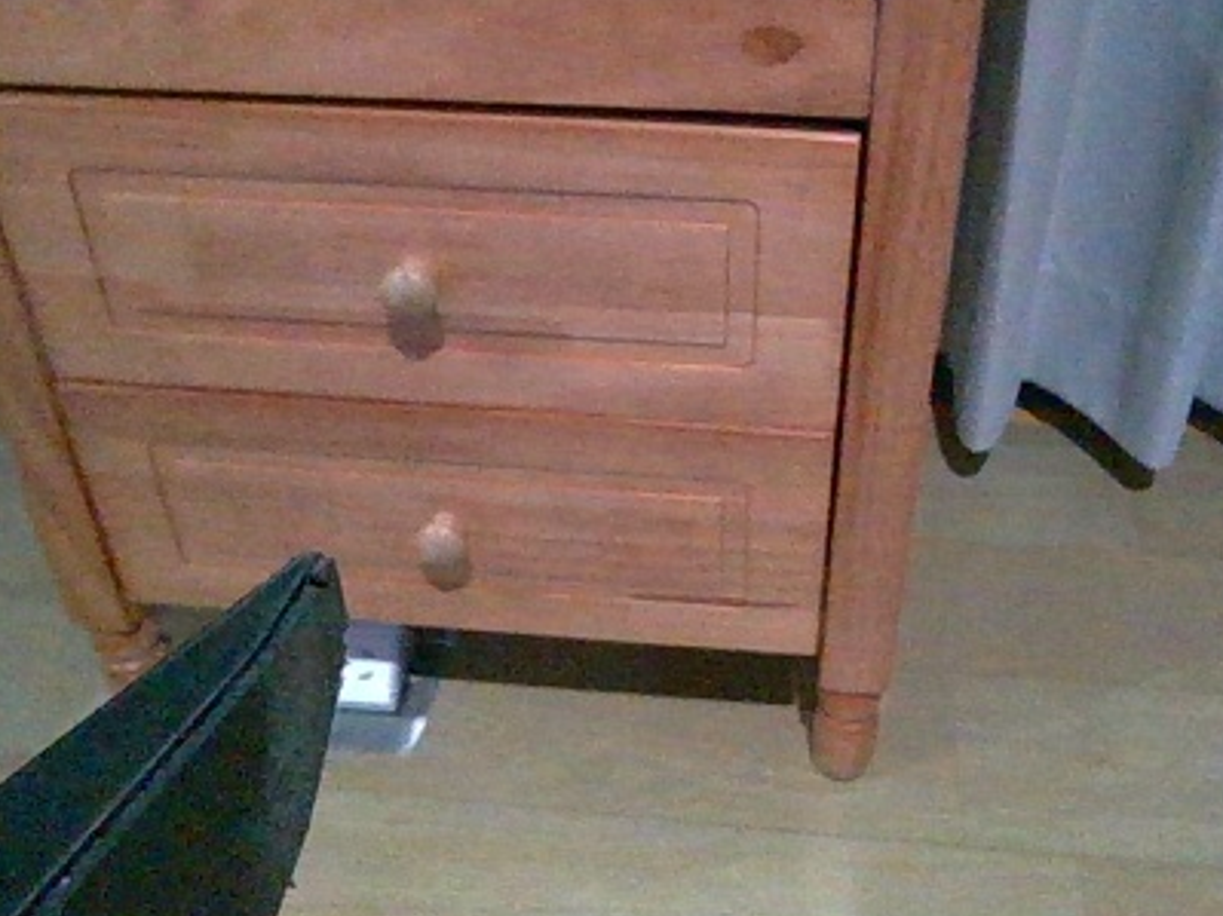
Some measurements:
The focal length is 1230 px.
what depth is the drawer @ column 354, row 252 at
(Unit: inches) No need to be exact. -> 21 inches.
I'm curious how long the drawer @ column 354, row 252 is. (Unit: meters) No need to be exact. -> 0.38 meters.
